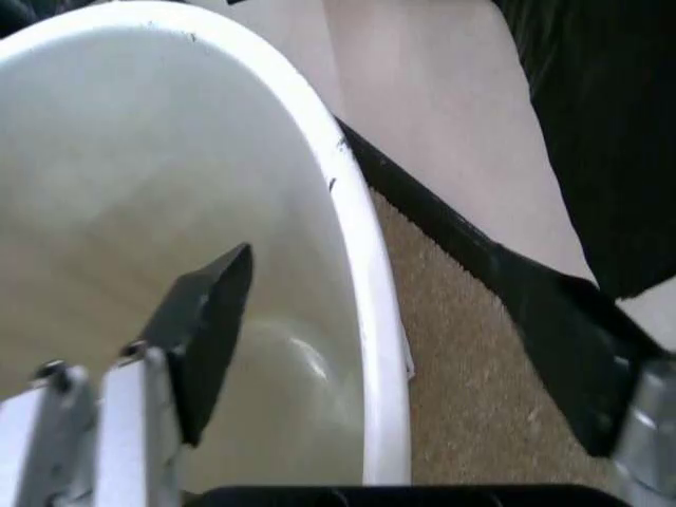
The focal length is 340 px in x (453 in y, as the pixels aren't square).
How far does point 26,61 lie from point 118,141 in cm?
4.1

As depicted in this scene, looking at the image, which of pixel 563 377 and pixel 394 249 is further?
pixel 394 249

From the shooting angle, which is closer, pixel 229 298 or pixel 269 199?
pixel 229 298

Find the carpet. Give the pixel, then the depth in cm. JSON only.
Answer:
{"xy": [464, 370], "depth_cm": 33.6}

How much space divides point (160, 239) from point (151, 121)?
0.061m

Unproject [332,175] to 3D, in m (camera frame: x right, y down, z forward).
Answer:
(0.000, -0.017, 0.101)

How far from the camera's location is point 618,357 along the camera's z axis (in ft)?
0.246

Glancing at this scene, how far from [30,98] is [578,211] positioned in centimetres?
24.5

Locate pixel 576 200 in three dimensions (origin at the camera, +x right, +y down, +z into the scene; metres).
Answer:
(0.097, -0.016, 0.134)

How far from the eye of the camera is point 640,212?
0.361 feet

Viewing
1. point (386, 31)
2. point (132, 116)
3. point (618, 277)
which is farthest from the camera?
point (386, 31)

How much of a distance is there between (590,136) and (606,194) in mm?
17

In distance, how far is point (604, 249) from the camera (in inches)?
4.97

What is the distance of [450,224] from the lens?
1.123 feet

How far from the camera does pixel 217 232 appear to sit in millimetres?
209

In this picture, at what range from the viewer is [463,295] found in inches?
14.02

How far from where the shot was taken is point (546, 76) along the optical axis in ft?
0.466

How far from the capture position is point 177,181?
0.192 metres
